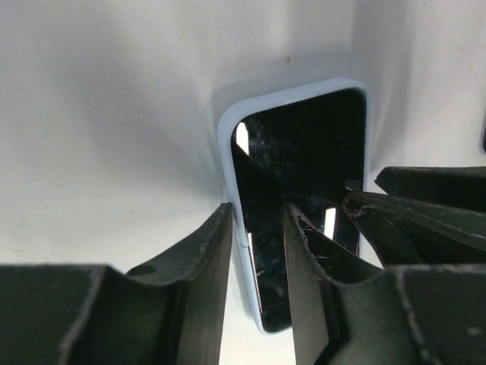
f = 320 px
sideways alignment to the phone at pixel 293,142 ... Right by 1.9 cm.
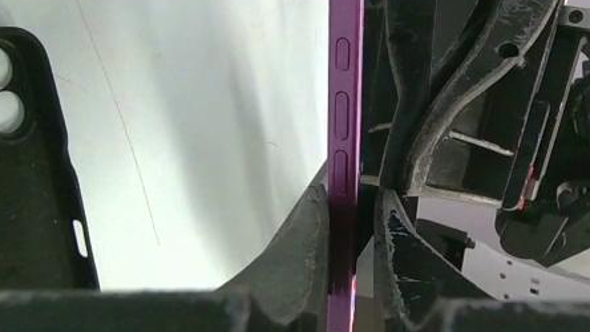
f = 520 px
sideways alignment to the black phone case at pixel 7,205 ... Left by 13.3 cm.
